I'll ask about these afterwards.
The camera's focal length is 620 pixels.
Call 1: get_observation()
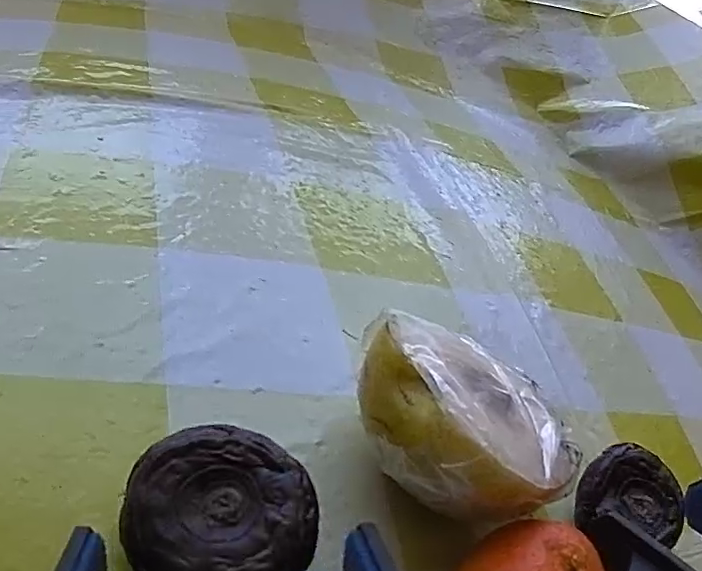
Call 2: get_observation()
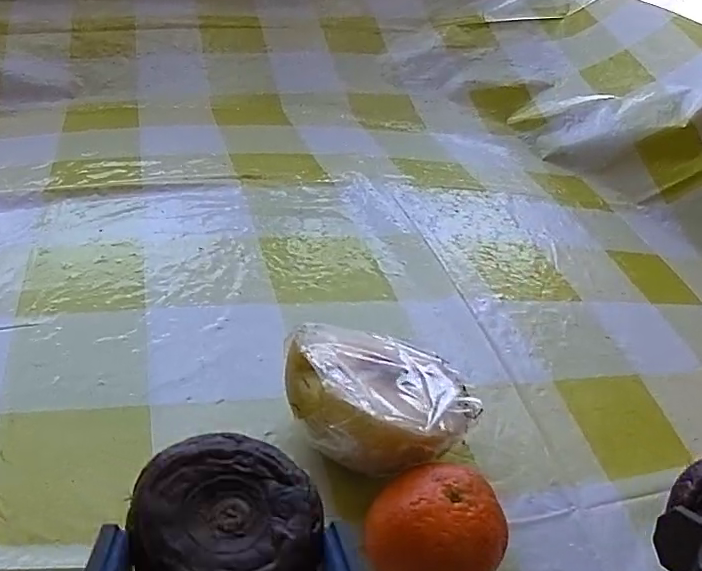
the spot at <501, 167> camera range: 18 inches
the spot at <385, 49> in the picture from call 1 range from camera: 18 inches
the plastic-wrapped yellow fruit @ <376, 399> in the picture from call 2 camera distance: 7 inches
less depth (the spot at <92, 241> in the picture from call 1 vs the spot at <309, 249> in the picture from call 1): the spot at <92, 241> in the picture from call 1
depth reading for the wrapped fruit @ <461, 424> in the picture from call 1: 5 inches
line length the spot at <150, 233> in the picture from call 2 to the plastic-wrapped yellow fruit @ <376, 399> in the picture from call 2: 7 inches
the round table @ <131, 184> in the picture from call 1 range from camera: 8 inches
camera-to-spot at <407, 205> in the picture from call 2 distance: 15 inches
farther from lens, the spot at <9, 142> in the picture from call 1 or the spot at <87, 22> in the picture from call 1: the spot at <87, 22> in the picture from call 1
